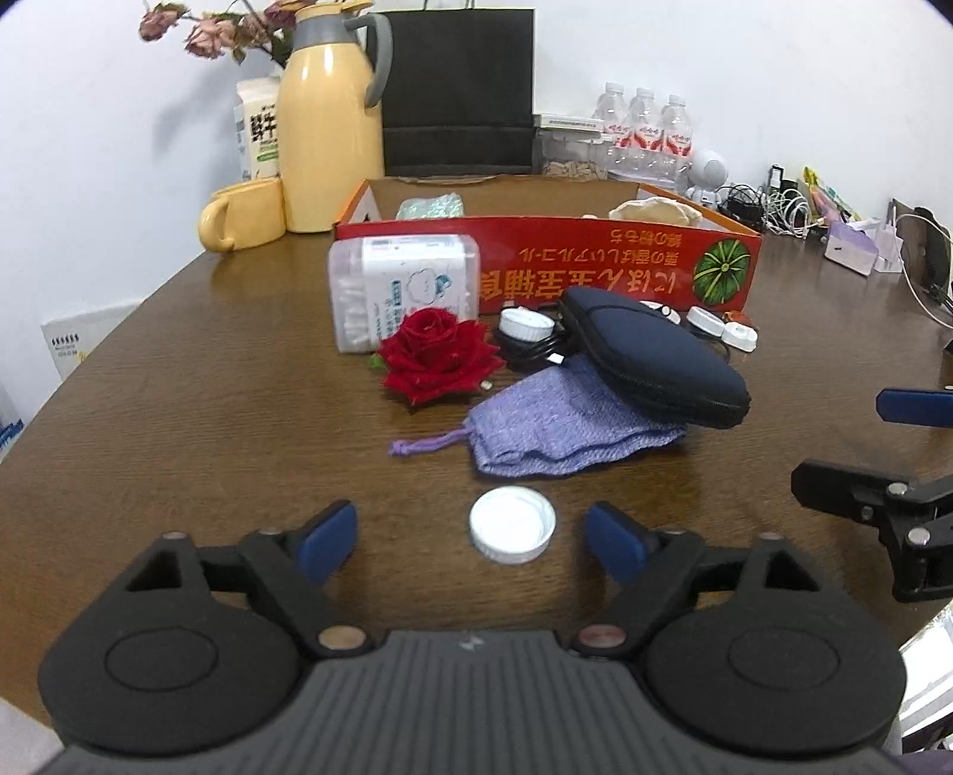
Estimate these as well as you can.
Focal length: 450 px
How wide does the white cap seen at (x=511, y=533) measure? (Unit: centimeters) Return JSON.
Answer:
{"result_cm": 3.0}
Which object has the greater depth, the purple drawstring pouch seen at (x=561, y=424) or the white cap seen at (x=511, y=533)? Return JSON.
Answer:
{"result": "purple drawstring pouch"}
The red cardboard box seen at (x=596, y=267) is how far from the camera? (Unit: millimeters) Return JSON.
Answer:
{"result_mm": 290}
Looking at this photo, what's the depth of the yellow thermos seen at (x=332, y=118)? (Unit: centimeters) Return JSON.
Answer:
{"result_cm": 43.2}
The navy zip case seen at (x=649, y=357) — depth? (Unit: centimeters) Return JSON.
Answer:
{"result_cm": 16.6}
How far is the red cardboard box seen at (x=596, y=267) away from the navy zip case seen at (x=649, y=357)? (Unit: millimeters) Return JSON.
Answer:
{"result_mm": 145}
